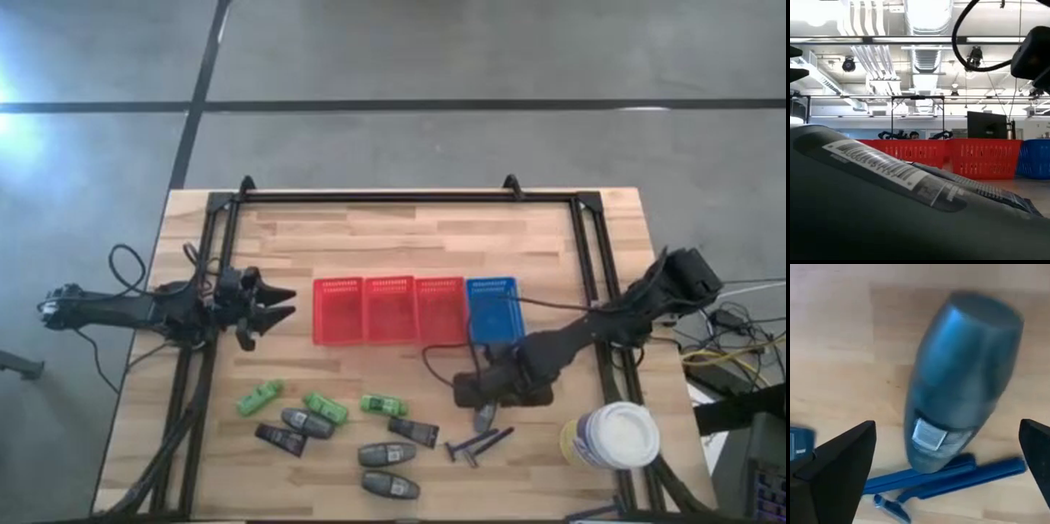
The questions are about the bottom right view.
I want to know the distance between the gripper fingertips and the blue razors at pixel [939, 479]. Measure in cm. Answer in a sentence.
Measured from the fingertips, the blue razors at pixel [939, 479] is 7.9 centimetres away.
